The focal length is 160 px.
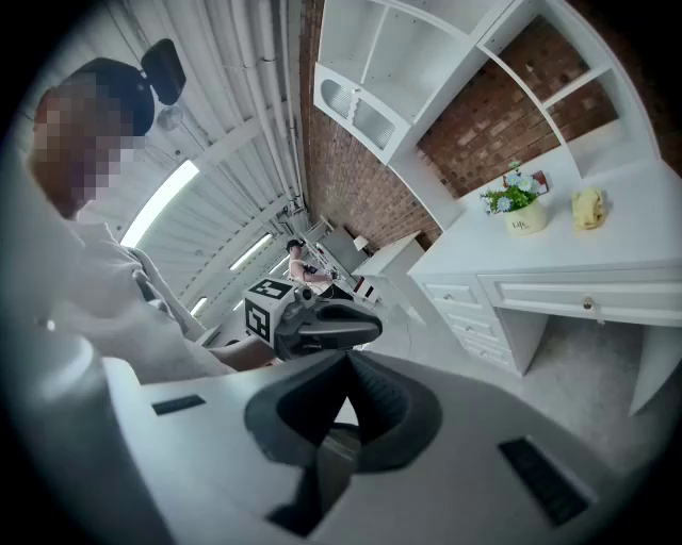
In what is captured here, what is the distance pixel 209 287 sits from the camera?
350.6 cm

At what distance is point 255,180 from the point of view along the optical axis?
2.182 metres

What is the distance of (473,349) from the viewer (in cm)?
74.9

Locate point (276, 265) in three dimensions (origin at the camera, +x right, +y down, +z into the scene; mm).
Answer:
(-2379, -176, 5218)

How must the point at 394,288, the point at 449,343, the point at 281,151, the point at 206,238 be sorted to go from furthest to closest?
the point at 206,238 → the point at 281,151 → the point at 394,288 → the point at 449,343

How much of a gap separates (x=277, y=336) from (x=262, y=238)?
370.2 cm

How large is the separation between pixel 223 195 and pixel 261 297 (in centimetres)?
264.3

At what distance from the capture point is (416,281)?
790mm

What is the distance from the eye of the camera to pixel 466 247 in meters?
0.545

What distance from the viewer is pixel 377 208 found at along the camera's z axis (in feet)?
5.686

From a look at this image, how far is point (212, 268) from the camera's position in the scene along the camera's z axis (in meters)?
2.901

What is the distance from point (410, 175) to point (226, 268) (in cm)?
432.4

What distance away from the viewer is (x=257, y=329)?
0.203 m

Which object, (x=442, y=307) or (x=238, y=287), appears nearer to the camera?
(x=442, y=307)

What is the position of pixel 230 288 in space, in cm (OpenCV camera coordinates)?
(-375.2, 59.4, 454.9)

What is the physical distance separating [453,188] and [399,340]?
4.747 ft

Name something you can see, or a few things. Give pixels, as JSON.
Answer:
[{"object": "desk", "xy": [639, 250]}, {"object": "cloth", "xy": [587, 208]}, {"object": "flower pot", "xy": [523, 218]}]

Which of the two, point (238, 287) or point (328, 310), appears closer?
point (328, 310)
